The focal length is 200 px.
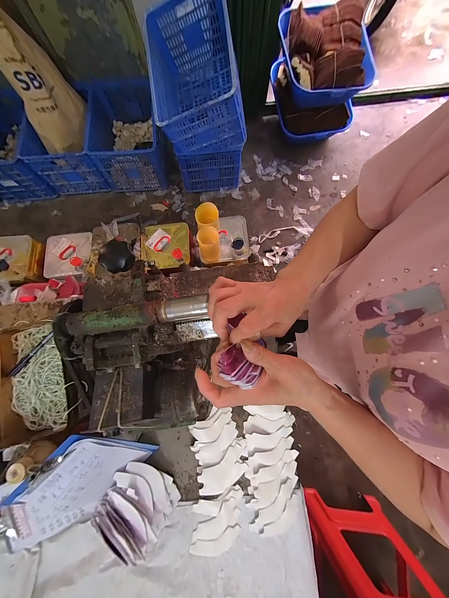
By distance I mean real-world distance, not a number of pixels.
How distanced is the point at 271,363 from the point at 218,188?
59.80 inches

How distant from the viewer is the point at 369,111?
170.6 cm

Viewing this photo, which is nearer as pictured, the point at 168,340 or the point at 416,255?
the point at 416,255

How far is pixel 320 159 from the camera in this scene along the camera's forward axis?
155.3cm

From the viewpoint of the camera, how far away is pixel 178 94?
1.235 m

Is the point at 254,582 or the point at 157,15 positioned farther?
the point at 157,15

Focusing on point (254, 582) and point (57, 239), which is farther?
point (57, 239)

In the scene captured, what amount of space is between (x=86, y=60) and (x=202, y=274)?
1.796 meters

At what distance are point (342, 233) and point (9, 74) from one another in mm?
1828

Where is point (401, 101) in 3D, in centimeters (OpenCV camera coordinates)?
(159.4, -178.8, 178.9)

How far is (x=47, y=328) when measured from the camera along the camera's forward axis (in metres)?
0.451

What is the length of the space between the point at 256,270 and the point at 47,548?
762 millimetres

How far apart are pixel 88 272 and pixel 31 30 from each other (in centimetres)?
140.3

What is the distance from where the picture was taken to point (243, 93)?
148.3 cm

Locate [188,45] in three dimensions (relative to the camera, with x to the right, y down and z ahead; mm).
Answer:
(-204, -1422, 1112)

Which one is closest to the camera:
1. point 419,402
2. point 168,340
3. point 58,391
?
point 419,402

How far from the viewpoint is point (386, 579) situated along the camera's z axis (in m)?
0.937

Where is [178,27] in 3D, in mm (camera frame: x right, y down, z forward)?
(-239, -1410, 1027)

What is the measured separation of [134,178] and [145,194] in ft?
0.383

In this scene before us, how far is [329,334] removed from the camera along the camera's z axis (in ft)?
0.948

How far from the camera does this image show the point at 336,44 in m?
1.227

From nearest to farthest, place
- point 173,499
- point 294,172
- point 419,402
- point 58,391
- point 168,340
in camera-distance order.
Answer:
point 419,402 → point 168,340 → point 58,391 → point 173,499 → point 294,172

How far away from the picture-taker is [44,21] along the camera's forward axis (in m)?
1.041
